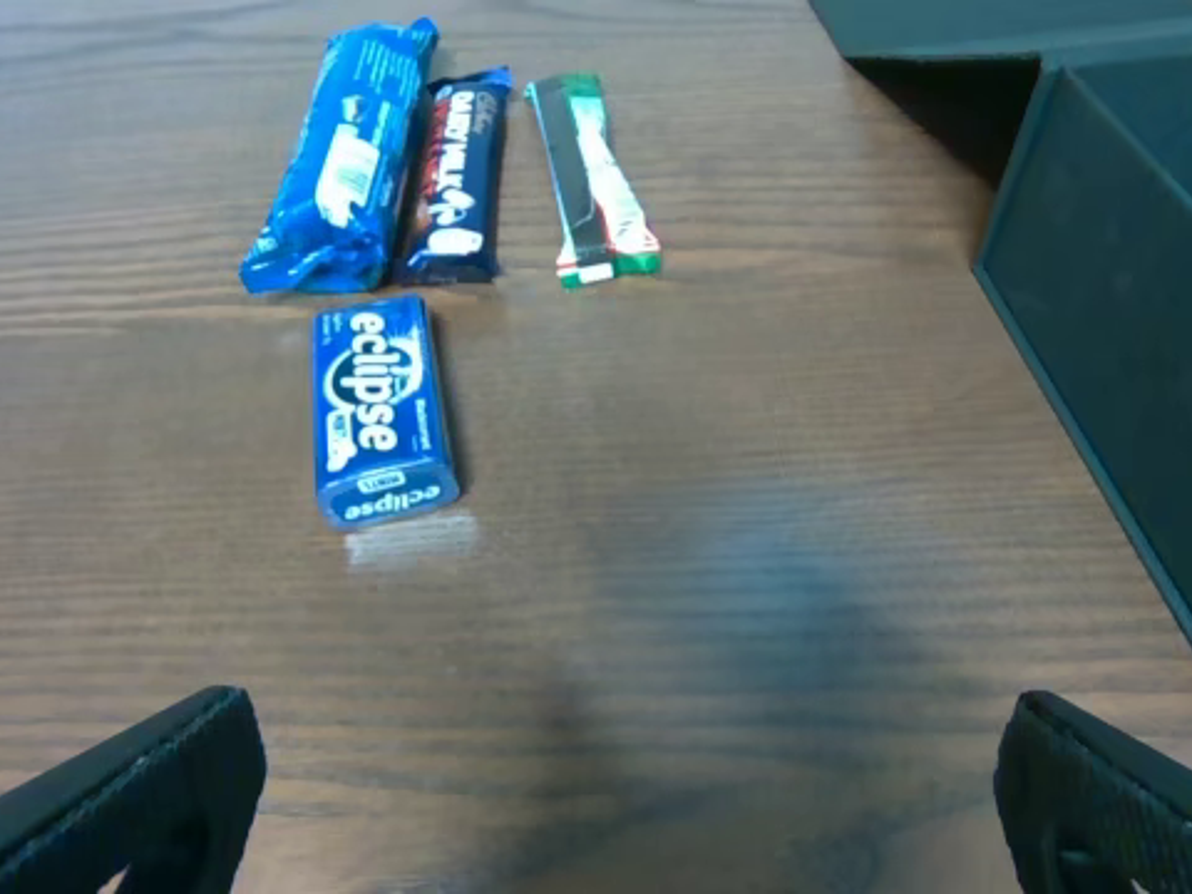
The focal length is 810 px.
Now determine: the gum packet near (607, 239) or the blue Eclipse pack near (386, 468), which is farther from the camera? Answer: That's the gum packet.
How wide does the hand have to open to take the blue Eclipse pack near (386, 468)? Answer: roughly 0.038 metres
